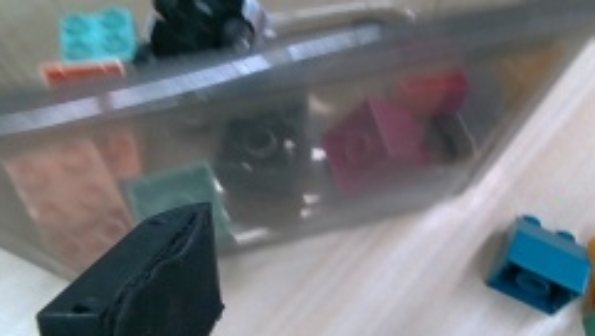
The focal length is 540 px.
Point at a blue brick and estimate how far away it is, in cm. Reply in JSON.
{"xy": [541, 265], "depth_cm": 20.5}
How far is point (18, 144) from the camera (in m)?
0.104
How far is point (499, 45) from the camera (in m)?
0.123
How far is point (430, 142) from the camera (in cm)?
18.7
